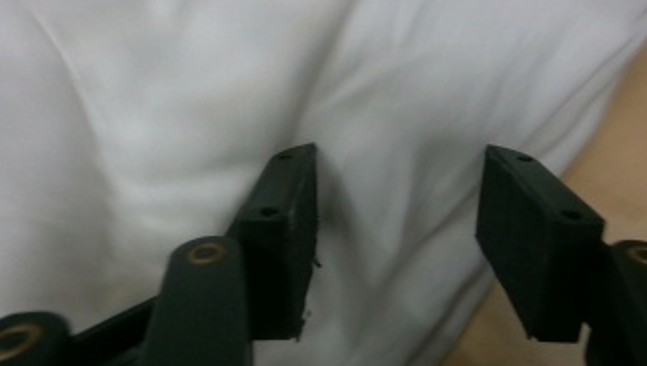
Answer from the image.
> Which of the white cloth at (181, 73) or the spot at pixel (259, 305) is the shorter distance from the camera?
The spot at pixel (259, 305), it seems.
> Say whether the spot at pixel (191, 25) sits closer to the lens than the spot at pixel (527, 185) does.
No.
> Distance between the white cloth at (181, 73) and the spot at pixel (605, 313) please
Roughly 5.2 in.
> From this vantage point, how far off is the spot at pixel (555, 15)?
It's roughly 5.1 in from the lens.
